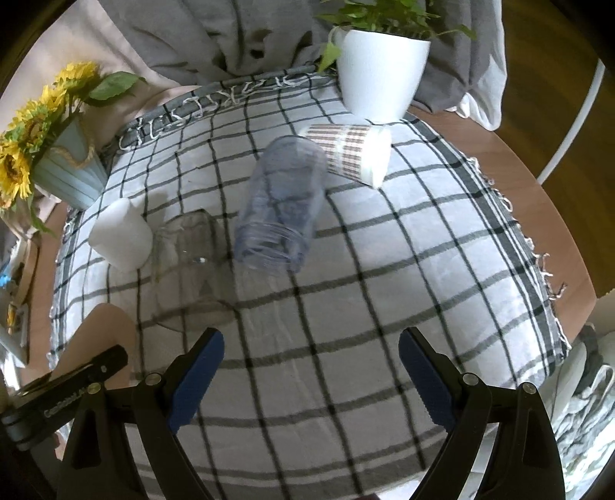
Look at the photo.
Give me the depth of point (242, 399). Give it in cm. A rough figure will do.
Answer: approx. 17 centimeters
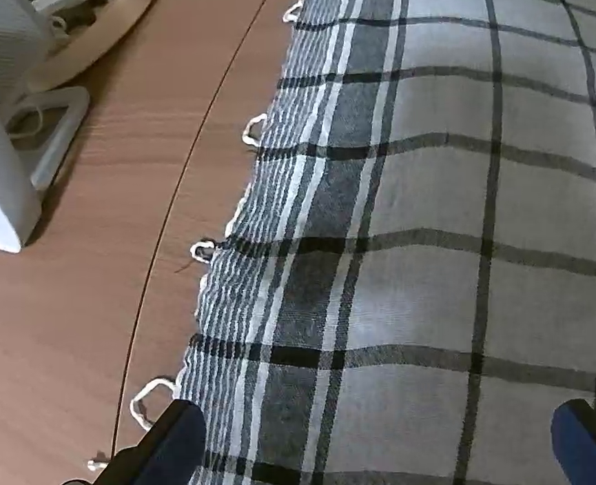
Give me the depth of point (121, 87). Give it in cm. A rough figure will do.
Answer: approx. 30 centimeters
